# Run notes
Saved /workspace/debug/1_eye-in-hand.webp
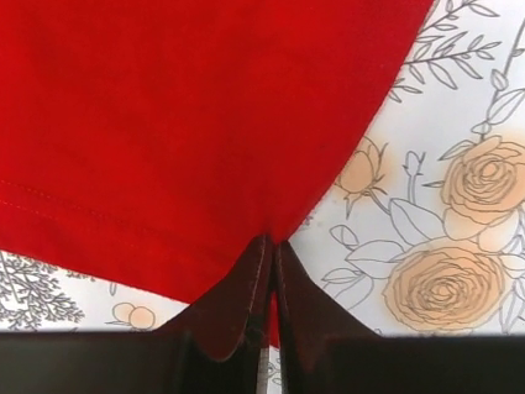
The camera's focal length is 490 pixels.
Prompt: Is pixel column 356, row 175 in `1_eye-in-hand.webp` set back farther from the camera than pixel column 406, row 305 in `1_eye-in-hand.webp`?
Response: No

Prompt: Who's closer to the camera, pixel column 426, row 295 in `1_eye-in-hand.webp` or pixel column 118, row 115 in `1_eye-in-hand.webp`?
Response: Pixel column 118, row 115 in `1_eye-in-hand.webp`

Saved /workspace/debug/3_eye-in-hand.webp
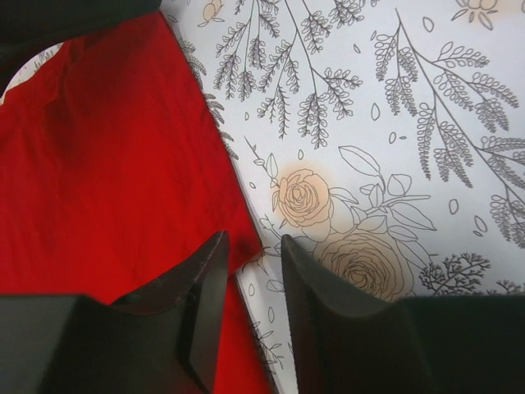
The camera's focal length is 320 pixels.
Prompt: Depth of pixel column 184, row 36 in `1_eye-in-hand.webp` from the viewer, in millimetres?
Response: 120 mm

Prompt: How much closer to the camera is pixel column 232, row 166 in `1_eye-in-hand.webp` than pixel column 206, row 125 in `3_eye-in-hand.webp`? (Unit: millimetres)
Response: 41 mm

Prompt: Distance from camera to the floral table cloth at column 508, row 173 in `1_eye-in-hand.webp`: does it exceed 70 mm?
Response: Yes

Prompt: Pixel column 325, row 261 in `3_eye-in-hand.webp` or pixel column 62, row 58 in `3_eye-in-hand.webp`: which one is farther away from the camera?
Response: Pixel column 62, row 58 in `3_eye-in-hand.webp`

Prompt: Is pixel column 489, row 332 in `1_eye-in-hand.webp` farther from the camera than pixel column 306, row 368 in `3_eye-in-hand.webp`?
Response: Yes

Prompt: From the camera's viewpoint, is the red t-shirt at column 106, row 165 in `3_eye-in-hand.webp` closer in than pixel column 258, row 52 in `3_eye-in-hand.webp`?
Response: No

